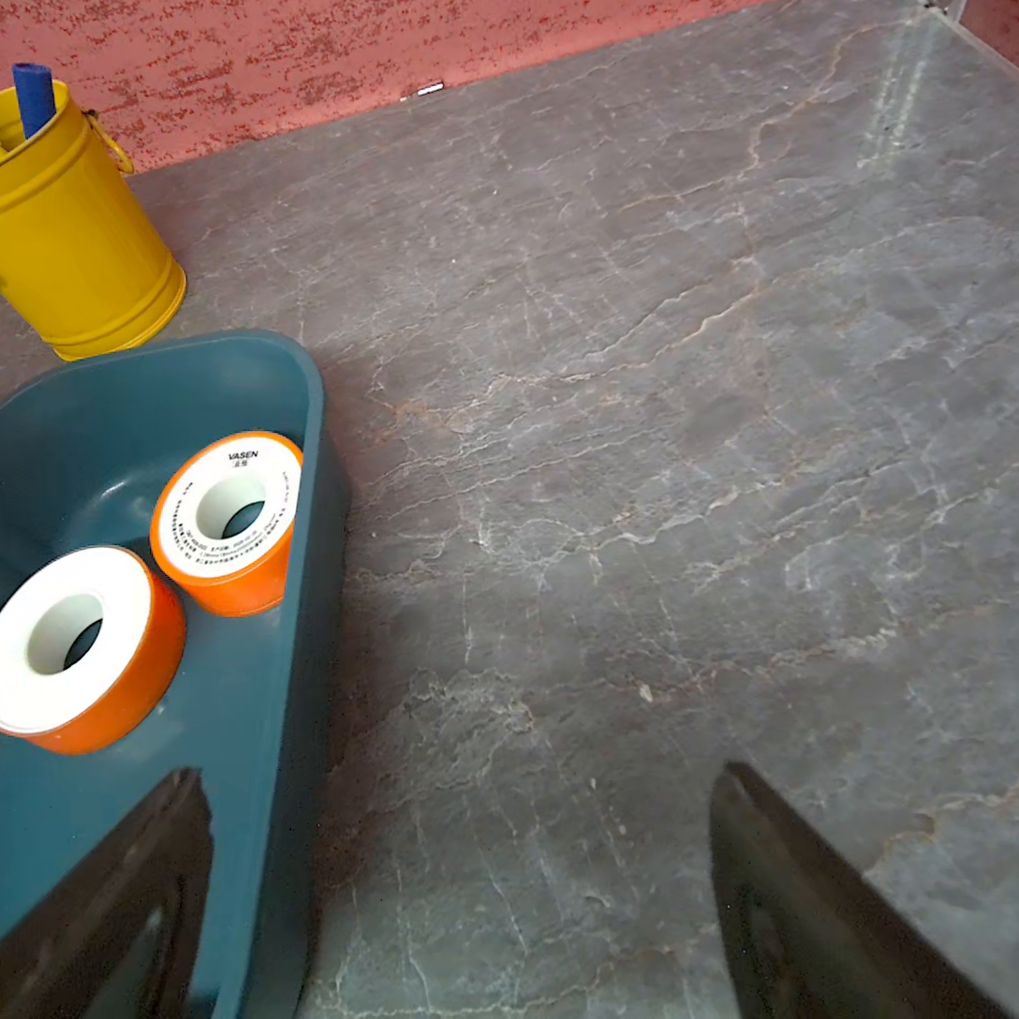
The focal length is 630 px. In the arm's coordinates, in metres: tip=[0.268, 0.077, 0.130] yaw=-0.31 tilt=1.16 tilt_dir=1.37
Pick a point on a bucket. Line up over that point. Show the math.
Bucket: at (58, 226)
Where the gripper would land: (547, 899)
Gap right in the image ≈ -0.218 m
Gap up in the image ≈ 0.265 m
Image right, in the arm's axes = (cos(yaw), sin(yaw)) = (cos(-0.31), sin(-0.31)) = (0.952, -0.305)
Image up, in the arm's axes = (-sin(yaw), cos(yaw)) = (0.305, 0.952)
Move = gap right × image right + gap up × image up = -0.218 × (0.952, -0.305) + 0.265 × (0.305, 0.952) = (-0.127, 0.319) m
Target = tip + move = (0.268, 0.077) + (-0.127, 0.319) = (0.141, 0.396) m
Length of the move = √((-0.127)² + 0.319²) = 0.343 m
Lined up before the move (within 0.02 m)? 0.343 ≥ 0.02, so no
